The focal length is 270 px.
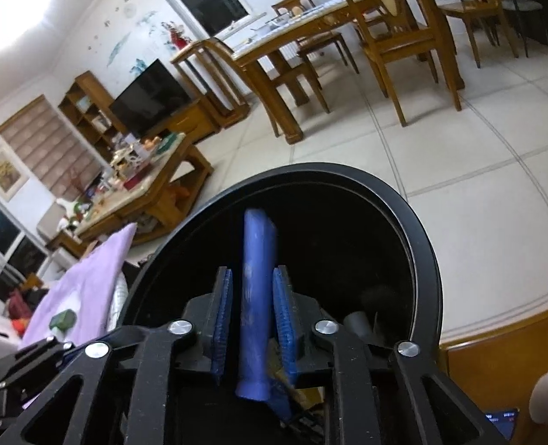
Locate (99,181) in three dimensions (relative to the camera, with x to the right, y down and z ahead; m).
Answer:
(-2.846, -0.663, 3.733)

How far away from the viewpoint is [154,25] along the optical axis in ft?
8.590

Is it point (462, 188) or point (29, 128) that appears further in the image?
point (29, 128)

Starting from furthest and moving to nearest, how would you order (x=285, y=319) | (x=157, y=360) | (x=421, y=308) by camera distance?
1. (x=421, y=308)
2. (x=285, y=319)
3. (x=157, y=360)

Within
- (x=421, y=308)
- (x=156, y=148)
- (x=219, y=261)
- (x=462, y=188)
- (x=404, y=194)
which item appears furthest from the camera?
(x=156, y=148)

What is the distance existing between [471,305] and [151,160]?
2175mm

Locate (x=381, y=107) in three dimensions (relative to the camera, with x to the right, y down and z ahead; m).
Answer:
(0.776, -0.794, 1.677)

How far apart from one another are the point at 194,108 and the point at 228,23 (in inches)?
48.62

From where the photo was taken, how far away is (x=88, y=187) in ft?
11.611

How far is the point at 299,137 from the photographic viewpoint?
1941mm

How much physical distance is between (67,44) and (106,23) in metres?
0.939

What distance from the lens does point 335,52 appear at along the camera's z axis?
2757 mm

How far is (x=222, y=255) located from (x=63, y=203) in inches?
153.70

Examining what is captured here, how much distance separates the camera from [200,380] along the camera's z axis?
6.7 centimetres

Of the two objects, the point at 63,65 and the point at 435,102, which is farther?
the point at 63,65

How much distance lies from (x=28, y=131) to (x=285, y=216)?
4.647 m

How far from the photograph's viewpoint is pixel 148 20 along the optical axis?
8.354ft

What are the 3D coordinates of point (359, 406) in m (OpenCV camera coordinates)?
(0.021, 0.043, 0.050)

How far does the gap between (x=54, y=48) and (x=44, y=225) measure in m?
2.842

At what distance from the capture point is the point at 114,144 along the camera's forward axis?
3.697 metres

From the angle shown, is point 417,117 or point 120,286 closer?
point 120,286

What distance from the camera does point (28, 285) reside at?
194.4 cm

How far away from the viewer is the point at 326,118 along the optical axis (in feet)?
6.494
